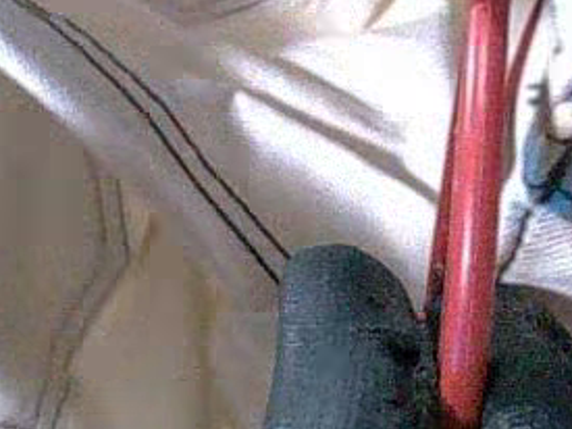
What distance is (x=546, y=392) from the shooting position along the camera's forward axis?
67 mm

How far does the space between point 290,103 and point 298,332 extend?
5.7cm

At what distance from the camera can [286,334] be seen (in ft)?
0.246

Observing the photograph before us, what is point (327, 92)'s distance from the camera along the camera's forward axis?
0.124m

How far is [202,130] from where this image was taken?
4.85 inches

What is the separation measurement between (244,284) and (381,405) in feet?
0.200

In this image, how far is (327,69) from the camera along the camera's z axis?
4.96 inches

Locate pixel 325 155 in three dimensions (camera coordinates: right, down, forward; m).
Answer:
(0.006, -0.008, 0.120)

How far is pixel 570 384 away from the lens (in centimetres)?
6.8

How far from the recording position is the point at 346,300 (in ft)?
0.252

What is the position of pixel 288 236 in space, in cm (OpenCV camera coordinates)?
(0.0, 0.3, 11.8)

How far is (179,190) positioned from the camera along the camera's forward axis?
0.392ft

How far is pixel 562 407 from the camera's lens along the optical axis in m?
0.066

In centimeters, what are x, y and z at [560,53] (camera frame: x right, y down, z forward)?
(2.5, -1.5, 7.6)
